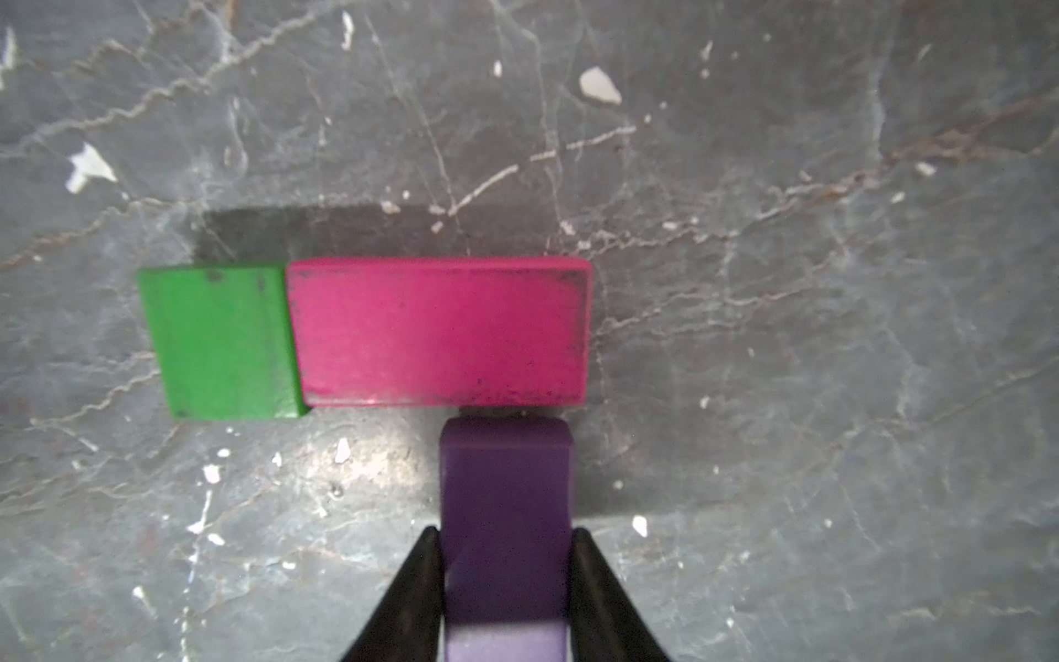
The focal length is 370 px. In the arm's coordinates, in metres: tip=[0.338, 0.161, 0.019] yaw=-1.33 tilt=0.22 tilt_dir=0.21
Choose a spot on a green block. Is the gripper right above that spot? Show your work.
Green block: pixel (218, 318)
Spot straight below the gripper: (512, 543)
Error right in the picture ~ -0.058 m
Error up in the picture ~ 0.057 m
Picture right, in the arm's axes = (cos(yaw), sin(yaw)) = (cos(-1.33), sin(-1.33)) = (0.238, -0.971)
Picture up, in the arm's axes = (-sin(yaw), cos(yaw)) = (0.971, 0.238)
Move = error right * picture right + error up * picture up = -0.058 * (0.238, -0.971) + 0.057 * (0.971, 0.238) = (0.042, 0.070) m
Goal = tip + move = (0.338, 0.161) + (0.042, 0.070) = (0.380, 0.231) m
Length of the move = sqrt(0.042**2 + 0.070**2) = 0.082 m
Lined up (within 0.02 m)? 0.082 >= 0.02, so no
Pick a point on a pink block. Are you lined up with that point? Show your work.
Pink block: pixel (458, 332)
Spot straight below the gripper: (512, 543)
Error right in the picture ~ -0.011 m
Error up in the picture ~ 0.054 m
Picture right, in the arm's axes = (cos(yaw), sin(yaw)) = (cos(-1.33), sin(-1.33)) = (0.238, -0.971)
Picture up, in the arm's axes = (-sin(yaw), cos(yaw)) = (0.971, 0.238)
Move = error right * picture right + error up * picture up = -0.011 * (0.238, -0.971) + 0.054 * (0.971, 0.238) = (0.050, 0.024) m
Goal = tip + move = (0.338, 0.161) + (0.050, 0.024) = (0.388, 0.185) m
Length of the move = sqrt(0.050**2 + 0.024**2) = 0.055 m
Lined up (within 0.02 m)? 0.055 >= 0.02, so no
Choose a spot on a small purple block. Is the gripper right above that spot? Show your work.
Small purple block: pixel (505, 458)
Spot straight below the gripper: (512, 543)
Error right in the picture ~ -0.001 m
Error up in the picture ~ 0.028 m
Picture right, in the arm's axes = (cos(yaw), sin(yaw)) = (cos(-1.33), sin(-1.33)) = (0.238, -0.971)
Picture up, in the arm's axes = (-sin(yaw), cos(yaw)) = (0.971, 0.238)
Move = error right * picture right + error up * picture up = -0.001 * (0.238, -0.971) + 0.028 * (0.971, 0.238) = (0.027, 0.008) m
Goal = tip + move = (0.338, 0.161) + (0.027, 0.008) = (0.365, 0.169) m
Length of the move = sqrt(0.027**2 + 0.008**2) = 0.028 m
Lined up (within 0.02 m)? 0.028 >= 0.02, so no
